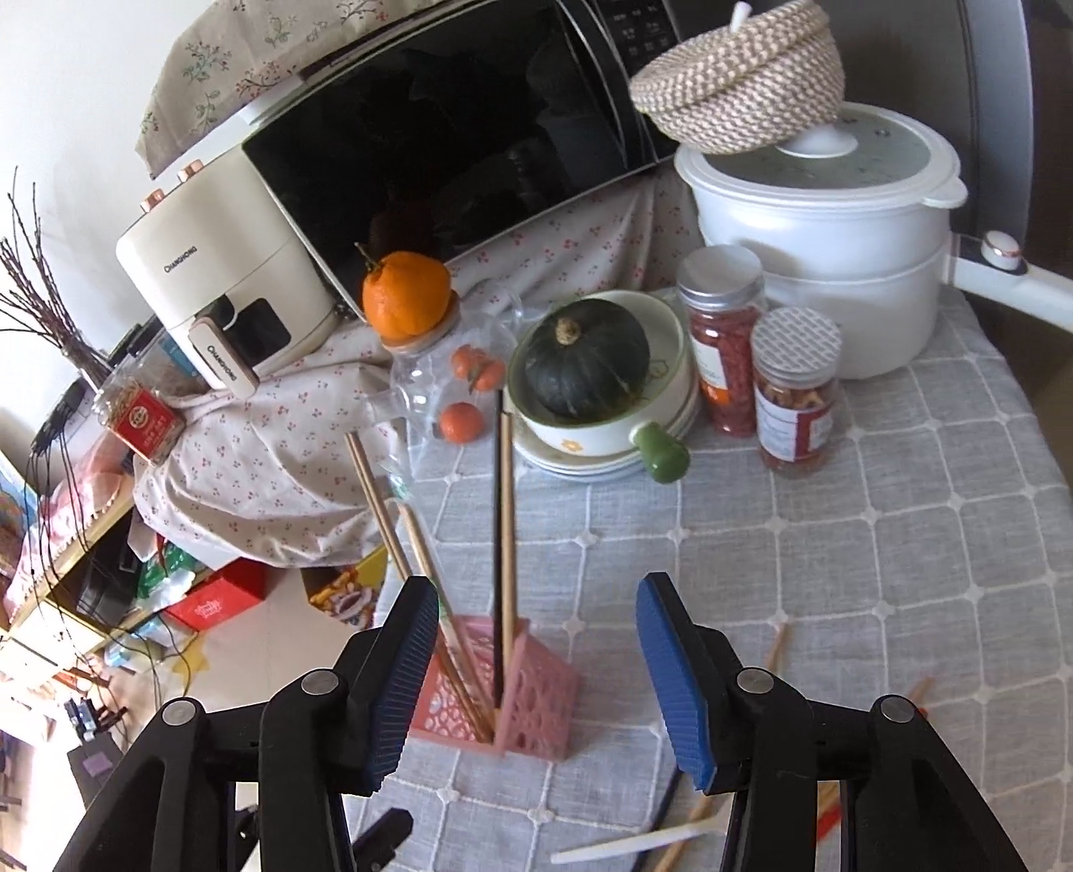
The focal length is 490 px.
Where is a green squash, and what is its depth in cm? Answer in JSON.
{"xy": [587, 355], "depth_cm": 34.9}
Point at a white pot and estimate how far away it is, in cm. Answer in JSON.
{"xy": [851, 237], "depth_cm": 24.6}
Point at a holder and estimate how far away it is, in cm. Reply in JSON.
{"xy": [538, 682], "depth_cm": 25.5}
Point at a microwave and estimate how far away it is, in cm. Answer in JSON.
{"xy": [471, 116], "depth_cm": 40.1}
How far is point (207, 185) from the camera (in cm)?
39.9
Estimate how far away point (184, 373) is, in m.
0.592
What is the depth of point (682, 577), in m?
0.327
